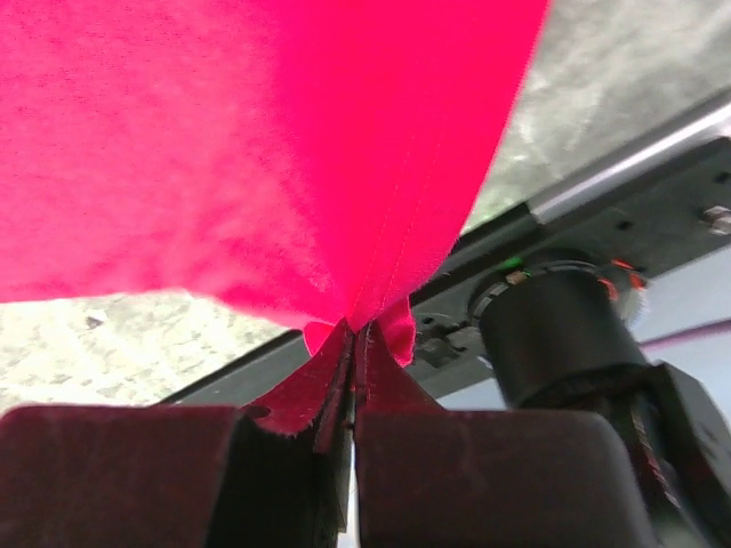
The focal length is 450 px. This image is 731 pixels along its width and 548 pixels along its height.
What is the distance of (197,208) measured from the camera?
0.171m

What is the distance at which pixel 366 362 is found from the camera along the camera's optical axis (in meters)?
0.103

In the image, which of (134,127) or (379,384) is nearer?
(379,384)

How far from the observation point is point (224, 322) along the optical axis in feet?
0.748

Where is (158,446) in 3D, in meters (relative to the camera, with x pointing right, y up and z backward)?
(-0.016, -0.013, -0.032)

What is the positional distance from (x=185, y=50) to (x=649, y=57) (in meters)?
0.150

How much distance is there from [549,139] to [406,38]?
7.2 centimetres

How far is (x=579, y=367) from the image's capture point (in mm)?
172

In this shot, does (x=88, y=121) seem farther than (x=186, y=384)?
No

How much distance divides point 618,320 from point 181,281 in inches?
7.51

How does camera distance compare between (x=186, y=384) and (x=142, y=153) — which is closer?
(x=142, y=153)

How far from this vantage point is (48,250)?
17.6 cm

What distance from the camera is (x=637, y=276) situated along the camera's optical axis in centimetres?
23.4

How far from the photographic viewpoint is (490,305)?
20.7 centimetres

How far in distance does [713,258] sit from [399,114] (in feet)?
0.642

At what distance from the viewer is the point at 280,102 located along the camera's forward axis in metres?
0.143

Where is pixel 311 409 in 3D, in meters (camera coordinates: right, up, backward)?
(-0.011, -0.023, -0.075)
